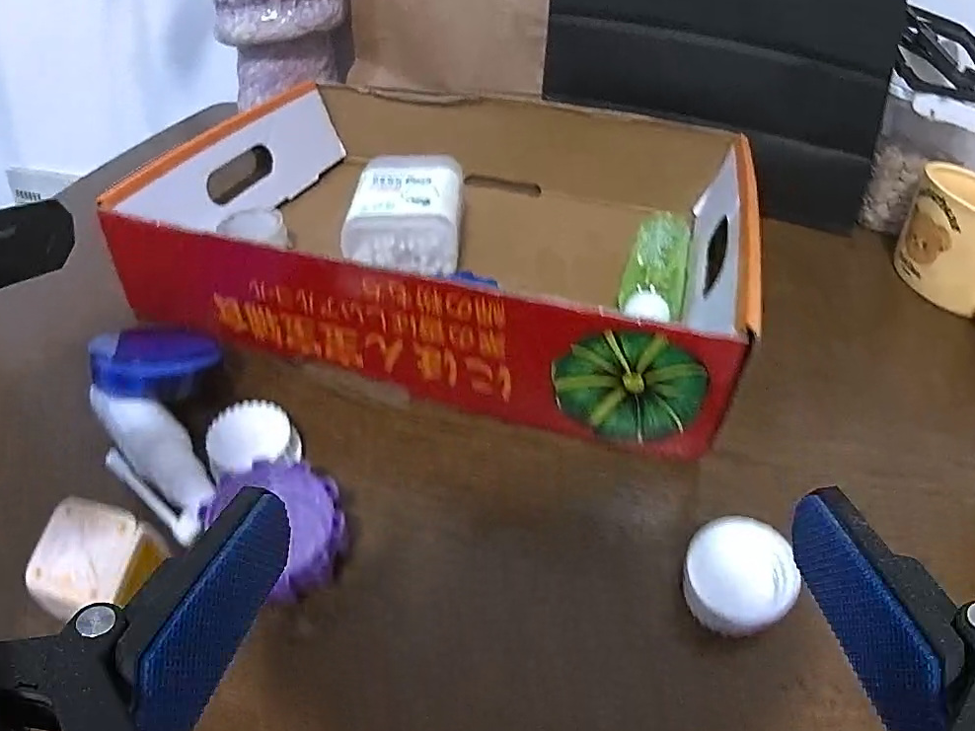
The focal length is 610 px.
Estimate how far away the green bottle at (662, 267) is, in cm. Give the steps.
True size ≈ 3.2 cm
Edge pixels: (627, 260), (687, 273)
Size in the image = √((687 - 627)² + (273 - 260)²) = 61 px
Depth = focal length × true size / size in the image = 610 × 3.2 / 61 = 32.0 cm
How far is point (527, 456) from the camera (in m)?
0.239
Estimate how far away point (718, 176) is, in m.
0.380
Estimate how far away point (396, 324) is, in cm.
23.2
